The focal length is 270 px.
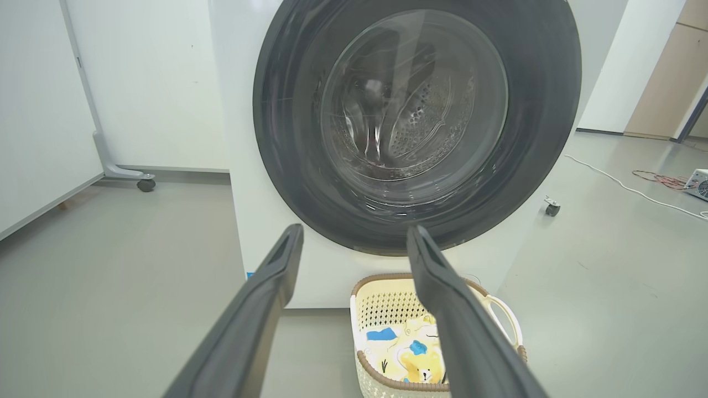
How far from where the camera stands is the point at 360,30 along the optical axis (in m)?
0.367

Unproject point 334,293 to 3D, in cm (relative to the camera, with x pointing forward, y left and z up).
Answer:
(60.3, 4.0, -22.8)

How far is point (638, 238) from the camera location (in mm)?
1071

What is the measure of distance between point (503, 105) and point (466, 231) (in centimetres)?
22.0

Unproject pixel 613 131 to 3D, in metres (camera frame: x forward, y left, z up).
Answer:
(3.138, -3.121, 0.715)

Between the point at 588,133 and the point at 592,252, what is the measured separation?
2.822 m

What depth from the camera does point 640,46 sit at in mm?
2662

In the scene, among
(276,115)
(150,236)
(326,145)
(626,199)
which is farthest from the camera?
(626,199)

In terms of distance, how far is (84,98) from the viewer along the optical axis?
921 millimetres

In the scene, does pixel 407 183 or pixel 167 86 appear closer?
pixel 407 183

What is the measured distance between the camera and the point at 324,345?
1.888ft

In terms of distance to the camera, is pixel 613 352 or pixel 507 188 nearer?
pixel 507 188

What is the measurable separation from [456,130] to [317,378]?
20.89 inches

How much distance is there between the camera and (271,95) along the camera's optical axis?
1.223 feet

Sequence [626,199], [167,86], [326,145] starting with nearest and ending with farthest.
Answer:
[326,145] < [167,86] < [626,199]

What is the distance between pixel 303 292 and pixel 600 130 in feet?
13.333

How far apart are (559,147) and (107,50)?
1313mm

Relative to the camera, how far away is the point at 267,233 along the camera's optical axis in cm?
50.9

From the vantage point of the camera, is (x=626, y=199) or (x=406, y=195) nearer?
(x=406, y=195)

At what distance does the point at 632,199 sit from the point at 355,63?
184.1cm

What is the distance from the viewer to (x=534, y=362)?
567 mm

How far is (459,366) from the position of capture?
0.207ft

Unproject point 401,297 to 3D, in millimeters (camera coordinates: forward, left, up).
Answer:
(605, -108, -237)
